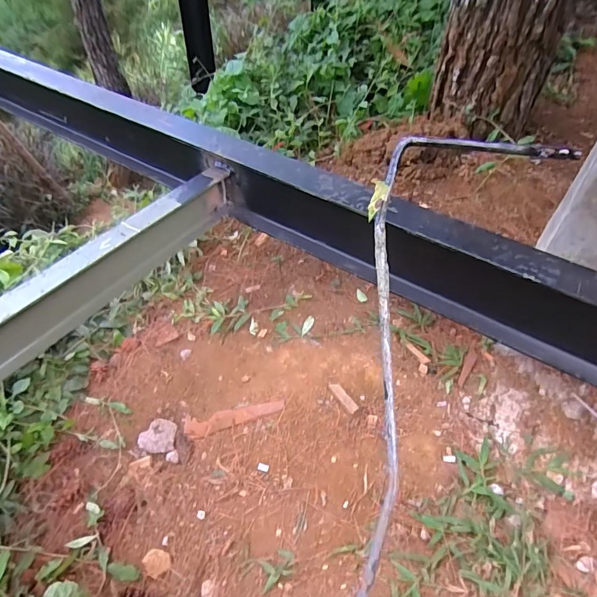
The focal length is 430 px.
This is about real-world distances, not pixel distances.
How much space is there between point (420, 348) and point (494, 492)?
29.3cm

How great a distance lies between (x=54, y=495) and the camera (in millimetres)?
793

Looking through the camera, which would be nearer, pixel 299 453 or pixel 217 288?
pixel 299 453

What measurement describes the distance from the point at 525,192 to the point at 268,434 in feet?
3.22

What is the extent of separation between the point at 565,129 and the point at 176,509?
5.354ft

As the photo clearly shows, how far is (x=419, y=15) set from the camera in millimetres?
2009

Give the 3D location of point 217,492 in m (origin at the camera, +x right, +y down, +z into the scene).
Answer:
(-0.143, 0.339, 0.752)

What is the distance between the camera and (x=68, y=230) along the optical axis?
4.177ft

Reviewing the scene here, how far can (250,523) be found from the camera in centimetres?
70.6

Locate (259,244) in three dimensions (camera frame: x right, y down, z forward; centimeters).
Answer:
(-11.2, -15.7, 123.6)

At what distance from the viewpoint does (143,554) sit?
2.294 ft

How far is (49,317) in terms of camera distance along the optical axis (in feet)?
2.39

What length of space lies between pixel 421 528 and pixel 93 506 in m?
0.55

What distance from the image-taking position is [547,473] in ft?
2.30

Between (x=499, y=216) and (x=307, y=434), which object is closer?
(x=307, y=434)

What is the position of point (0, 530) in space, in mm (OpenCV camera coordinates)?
(-512, 398, 737)

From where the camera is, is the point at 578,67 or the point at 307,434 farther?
the point at 578,67

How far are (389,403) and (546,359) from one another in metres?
0.58

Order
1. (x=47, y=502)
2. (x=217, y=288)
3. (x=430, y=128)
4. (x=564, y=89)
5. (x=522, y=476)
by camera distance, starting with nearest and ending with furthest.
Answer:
(x=522, y=476) → (x=47, y=502) → (x=217, y=288) → (x=430, y=128) → (x=564, y=89)

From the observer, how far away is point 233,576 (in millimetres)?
652

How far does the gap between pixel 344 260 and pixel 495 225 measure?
49.9 centimetres

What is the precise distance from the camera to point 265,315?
1000 mm

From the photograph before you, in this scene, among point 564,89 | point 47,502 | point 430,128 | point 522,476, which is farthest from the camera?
point 564,89
